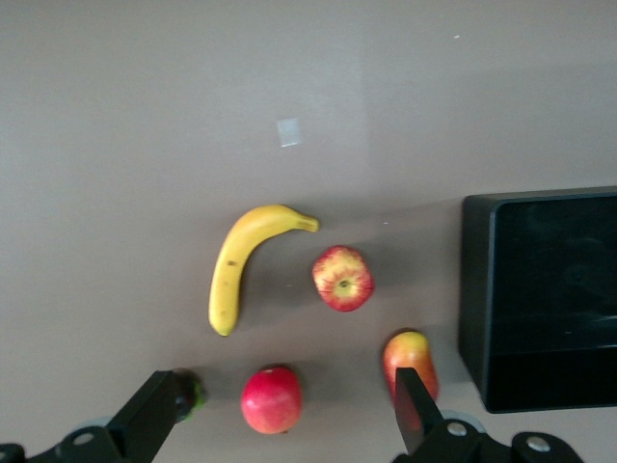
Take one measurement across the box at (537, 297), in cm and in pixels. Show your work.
Physical size ≈ 25.3 cm
Edge pixels: (537, 192), (537, 409)
Size in the image = 409 - 192 = 217 px
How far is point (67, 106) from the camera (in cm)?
43.4
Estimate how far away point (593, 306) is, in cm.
49.3
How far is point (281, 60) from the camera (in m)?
0.423
